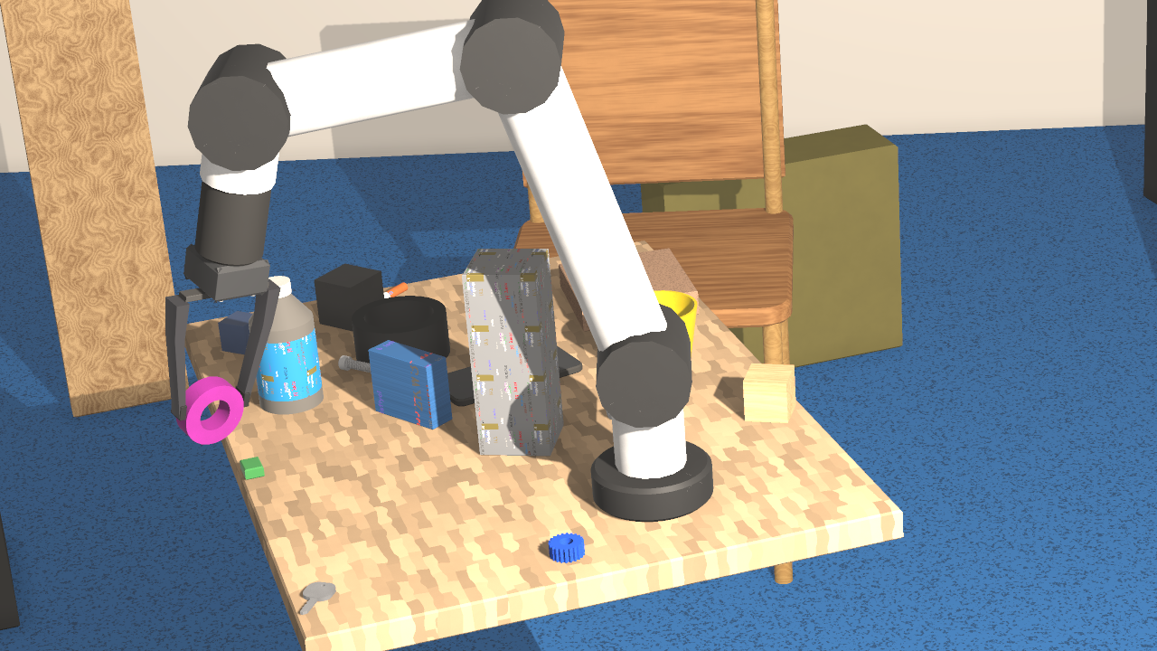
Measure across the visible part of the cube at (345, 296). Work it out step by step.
Real size: about 7.5 cm
Endpoints: (316, 300), (383, 292)
Size in pixels = sqrt((383 - 316)^2 + (300 - 292)^2) = 67 px
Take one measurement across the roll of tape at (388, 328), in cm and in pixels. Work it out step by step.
Real size: about 10.1 cm
Endpoints: (353, 331), (447, 325)
Size in pixels = sqrt((447 - 353)^2 + (331 - 325)^2) = 94 px
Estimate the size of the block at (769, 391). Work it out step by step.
Real size: about 5.8 cm
Endpoints: (769, 364), (769, 421)
Size in pixels = 421 - 364 = 57 px
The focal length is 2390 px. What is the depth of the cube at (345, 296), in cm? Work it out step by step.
Depth = focal length * real size / size in pixels = 2390 * 7.5 / 67 = 267.5 cm
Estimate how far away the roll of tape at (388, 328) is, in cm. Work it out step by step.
Depth = focal length * real size / size in pixels = 2390 * 10.1 / 94 = 256.8 cm
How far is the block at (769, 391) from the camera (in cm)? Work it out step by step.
Depth = focal length * real size / size in pixels = 2390 * 5.8 / 57 = 243.2 cm
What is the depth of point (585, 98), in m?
3.787
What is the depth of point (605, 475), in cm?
224.6
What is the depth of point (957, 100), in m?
5.460
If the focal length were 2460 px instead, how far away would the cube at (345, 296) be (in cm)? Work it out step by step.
Depth = focal length * real size / size in pixels = 2460 * 7.5 / 67 = 275.4 cm
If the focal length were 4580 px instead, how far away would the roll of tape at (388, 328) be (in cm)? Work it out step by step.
Depth = focal length * real size / size in pixels = 4580 * 10.1 / 94 = 492.1 cm
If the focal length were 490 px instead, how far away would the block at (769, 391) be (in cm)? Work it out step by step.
Depth = focal length * real size / size in pixels = 490 * 5.8 / 57 = 49.9 cm
